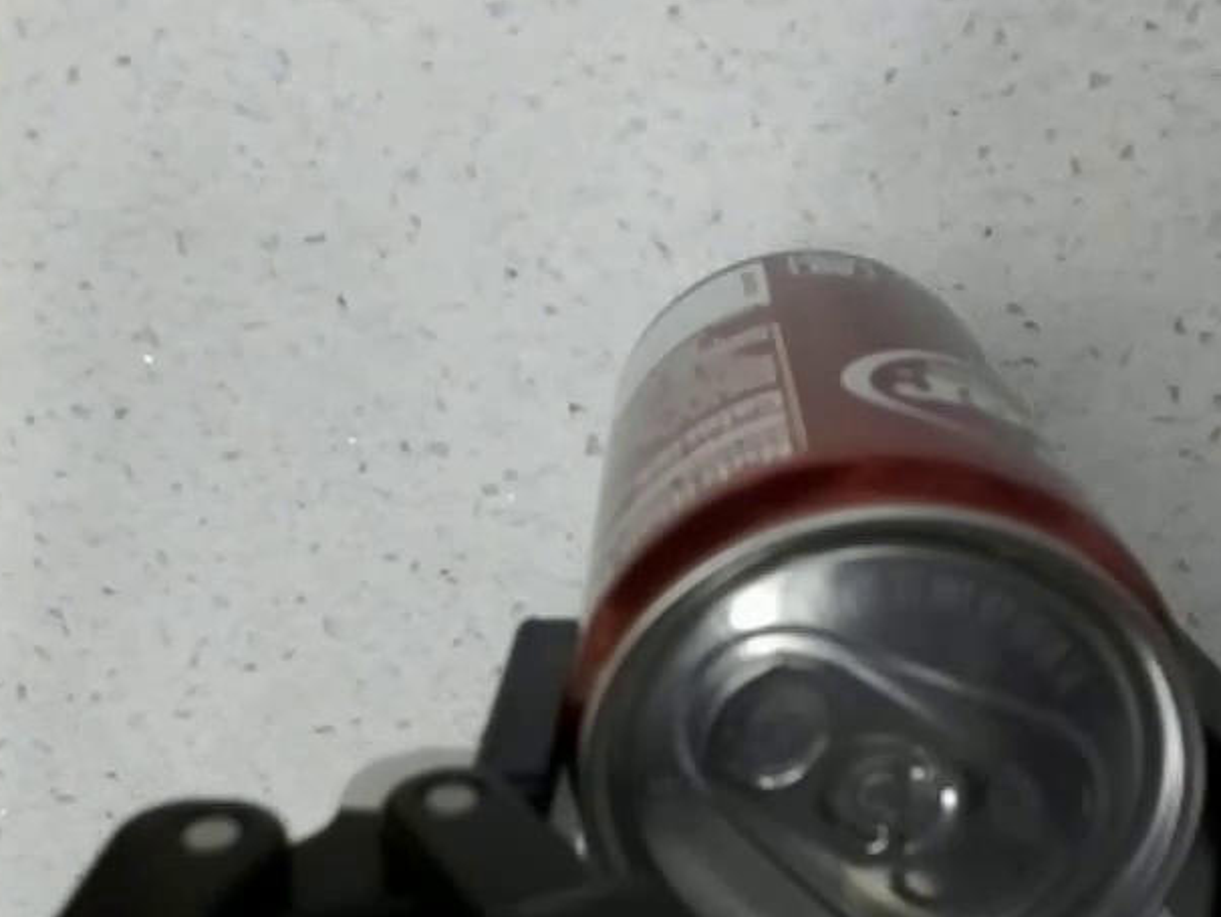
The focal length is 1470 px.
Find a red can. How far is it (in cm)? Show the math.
Position in the image: (895, 742)
Endpoints: (583, 645), (1165, 623)
Span in the image = √((1165 - 583)² + (645 - 623)²) = 582 px
True span ≈ 5.4 cm
Depth = focal length · true span / span in the image = 1470 · 5.4 / 582 = 13.6 cm
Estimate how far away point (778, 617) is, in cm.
13.7
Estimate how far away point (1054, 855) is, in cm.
13.9
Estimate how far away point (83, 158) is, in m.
0.237
